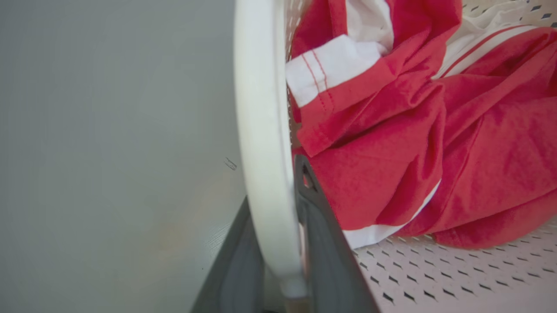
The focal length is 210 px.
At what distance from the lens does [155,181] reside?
0.216 metres

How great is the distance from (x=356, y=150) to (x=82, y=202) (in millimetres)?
267

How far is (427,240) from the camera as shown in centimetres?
15.8

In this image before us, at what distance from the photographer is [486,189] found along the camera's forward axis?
0.412 feet

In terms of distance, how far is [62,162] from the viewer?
0.689ft

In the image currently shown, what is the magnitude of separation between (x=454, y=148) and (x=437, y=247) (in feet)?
0.237

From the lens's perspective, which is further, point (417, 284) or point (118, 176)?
point (118, 176)

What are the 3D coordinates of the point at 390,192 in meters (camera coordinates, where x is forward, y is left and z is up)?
(0.127, -0.068, -0.026)

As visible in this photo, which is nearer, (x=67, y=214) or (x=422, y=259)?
(x=422, y=259)

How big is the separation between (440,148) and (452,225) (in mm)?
55

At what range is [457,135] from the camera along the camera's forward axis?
0.131 metres

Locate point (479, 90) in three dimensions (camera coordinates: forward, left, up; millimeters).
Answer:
(137, -137, 40)

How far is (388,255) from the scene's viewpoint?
146 mm

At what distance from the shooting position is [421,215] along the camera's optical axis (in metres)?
0.140

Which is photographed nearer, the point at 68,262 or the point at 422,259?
the point at 422,259

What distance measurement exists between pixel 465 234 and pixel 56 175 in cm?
36.6

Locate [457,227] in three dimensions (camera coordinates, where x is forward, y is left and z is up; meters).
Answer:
(0.141, -0.124, -0.054)

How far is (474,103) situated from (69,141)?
1.146 ft

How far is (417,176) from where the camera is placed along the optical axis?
0.121 m

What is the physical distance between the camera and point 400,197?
0.130m

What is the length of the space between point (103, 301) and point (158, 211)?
106 millimetres
